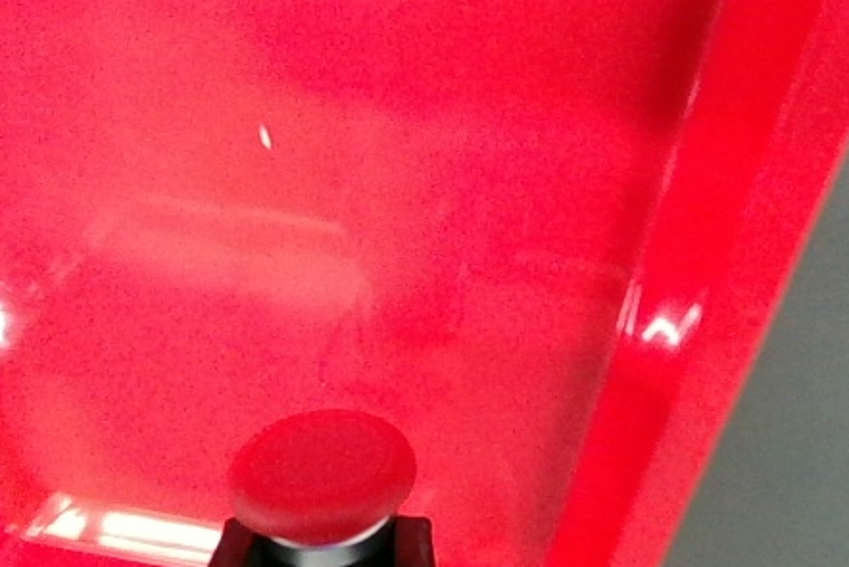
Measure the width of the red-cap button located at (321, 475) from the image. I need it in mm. 36 millimeters
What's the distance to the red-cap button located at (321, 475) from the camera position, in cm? 14.5 centimeters
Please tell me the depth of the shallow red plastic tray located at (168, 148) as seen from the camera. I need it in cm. 19.8 centimeters
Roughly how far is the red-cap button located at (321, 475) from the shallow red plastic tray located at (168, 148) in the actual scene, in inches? 4.0 inches
